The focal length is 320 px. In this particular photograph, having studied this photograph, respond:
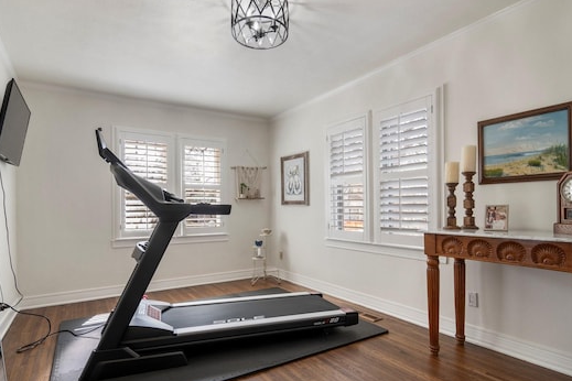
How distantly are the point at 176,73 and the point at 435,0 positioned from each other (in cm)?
245

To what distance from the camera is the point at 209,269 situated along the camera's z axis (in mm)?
4583

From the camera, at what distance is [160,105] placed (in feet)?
14.3

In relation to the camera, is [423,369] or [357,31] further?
[357,31]

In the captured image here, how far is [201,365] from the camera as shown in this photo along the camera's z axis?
2.12 metres

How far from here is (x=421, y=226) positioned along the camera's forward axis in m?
2.94

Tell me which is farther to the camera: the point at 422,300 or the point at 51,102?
the point at 51,102

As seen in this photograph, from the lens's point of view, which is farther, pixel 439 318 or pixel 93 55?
pixel 93 55

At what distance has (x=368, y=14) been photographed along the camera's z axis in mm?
2476

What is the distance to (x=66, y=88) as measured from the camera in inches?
147

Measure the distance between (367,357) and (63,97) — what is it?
420 centimetres

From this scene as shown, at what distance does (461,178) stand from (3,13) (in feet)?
12.1

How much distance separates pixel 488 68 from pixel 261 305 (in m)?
2.70

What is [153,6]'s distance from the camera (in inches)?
90.1

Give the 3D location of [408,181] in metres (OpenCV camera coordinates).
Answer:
(1.14, -0.08, 3.07)

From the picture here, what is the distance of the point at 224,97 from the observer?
4.19 metres

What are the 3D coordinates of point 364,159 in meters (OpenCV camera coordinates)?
(0.84, -0.33, 3.53)

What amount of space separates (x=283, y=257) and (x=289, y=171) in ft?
4.30

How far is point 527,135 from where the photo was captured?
2.32 meters

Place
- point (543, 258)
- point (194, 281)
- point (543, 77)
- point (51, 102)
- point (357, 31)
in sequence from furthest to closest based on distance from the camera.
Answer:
point (194, 281) → point (51, 102) → point (357, 31) → point (543, 77) → point (543, 258)

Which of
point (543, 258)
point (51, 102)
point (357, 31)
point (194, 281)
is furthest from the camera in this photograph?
point (194, 281)

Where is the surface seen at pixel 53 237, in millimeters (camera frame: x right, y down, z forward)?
(-2688, 546, 3596)

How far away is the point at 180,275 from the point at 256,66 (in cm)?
288
